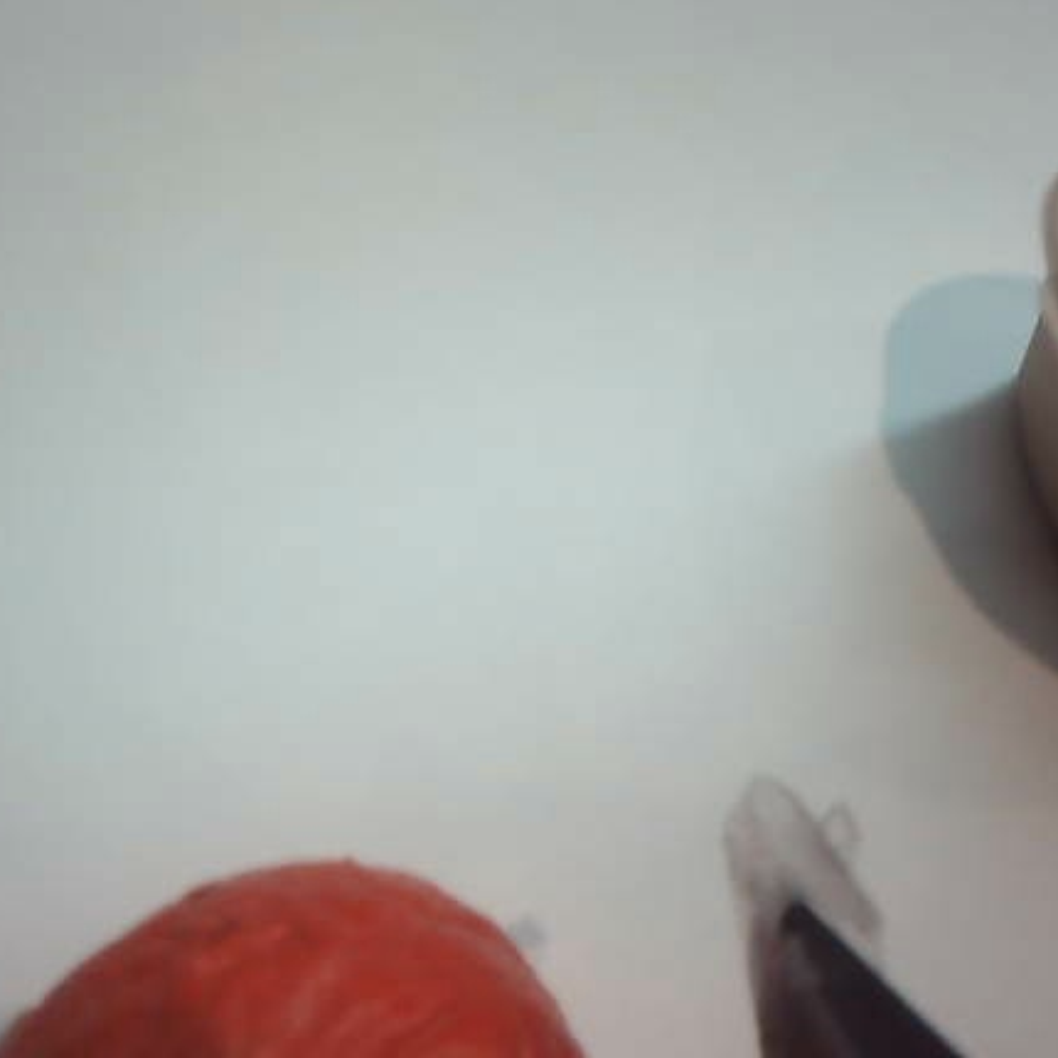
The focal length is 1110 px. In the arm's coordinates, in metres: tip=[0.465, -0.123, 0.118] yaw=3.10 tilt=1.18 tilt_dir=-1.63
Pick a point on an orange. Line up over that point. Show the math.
Orange: pixel (303, 970)
Going straight down, the gripper lands at: (312, 973)
Gap right in the picture ≈ -0.001 m
Gap up in the picture ≈ 0.001 m
Picture right, in the arm's axes = (cos(yaw), sin(yaw)) = (cos(3.10), sin(3.10)) = (-0.999, 0.042)
Picture up, in the arm's axes = (-sin(yaw), cos(yaw)) = (-0.042, -0.999)
Move = gap right × picture right + gap up × picture up = -0.001 × (-0.999, 0.042) + 0.001 × (-0.042, -0.999) = (0.001, -0.001) m
Goal = tip + move = (0.465, -0.123) + (0.001, -0.001) = (0.466, -0.124) m
Length of the move = √(0.001² + (-0.001)²) = 0.001 m
Lined up before the move (within 0.02 m)? 0.001 < 0.02, so yes
